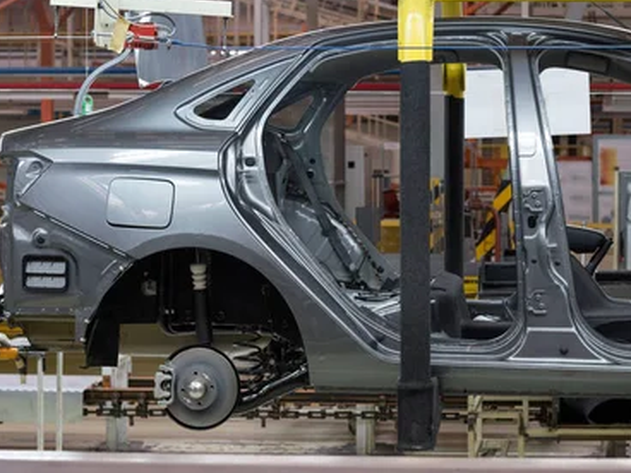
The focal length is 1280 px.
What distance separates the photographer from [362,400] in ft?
30.3

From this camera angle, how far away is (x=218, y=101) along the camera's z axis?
194 inches

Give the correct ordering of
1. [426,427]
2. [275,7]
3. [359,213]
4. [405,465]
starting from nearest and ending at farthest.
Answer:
[405,465], [426,427], [359,213], [275,7]

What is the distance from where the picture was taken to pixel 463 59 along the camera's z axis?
4.89 m

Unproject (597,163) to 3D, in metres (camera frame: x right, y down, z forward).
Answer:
(2.74, -0.71, 12.38)

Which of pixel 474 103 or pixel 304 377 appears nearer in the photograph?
pixel 304 377

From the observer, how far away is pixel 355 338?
15.1 ft

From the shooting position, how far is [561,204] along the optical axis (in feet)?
15.1

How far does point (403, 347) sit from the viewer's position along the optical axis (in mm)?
4337

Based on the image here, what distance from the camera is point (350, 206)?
1618 cm

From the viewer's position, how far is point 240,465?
6.72 feet

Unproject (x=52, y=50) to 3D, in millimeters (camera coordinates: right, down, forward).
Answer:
(-3786, -2678, 18486)

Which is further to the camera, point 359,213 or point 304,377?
point 359,213

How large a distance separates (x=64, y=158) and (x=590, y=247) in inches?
100

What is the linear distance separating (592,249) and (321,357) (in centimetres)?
193

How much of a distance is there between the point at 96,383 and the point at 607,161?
5751 mm

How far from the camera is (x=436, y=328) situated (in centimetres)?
510

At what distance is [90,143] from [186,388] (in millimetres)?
977

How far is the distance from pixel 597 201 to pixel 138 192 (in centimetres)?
851

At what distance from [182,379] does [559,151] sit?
1611 centimetres

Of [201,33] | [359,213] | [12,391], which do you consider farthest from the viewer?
[359,213]

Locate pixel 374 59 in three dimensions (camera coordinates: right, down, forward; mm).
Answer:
(234, -703, 5058)

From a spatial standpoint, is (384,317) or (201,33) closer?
(384,317)
